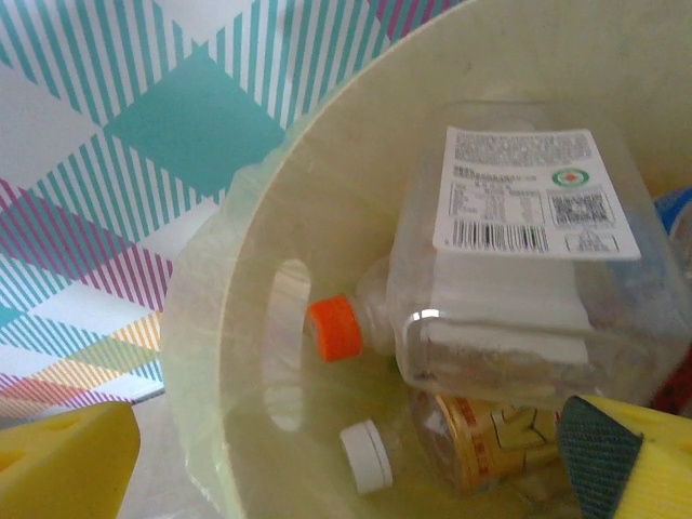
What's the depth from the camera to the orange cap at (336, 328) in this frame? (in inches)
7.8 inches.

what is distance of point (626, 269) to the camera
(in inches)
5.2 inches.

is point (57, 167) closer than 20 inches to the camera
Yep.

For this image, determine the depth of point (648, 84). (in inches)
7.6 inches.

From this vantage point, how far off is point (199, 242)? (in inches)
8.0 inches.

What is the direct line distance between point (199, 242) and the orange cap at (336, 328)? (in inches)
3.1 inches.

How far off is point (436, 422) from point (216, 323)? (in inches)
4.2 inches.

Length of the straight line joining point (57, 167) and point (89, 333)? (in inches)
10.5 inches.

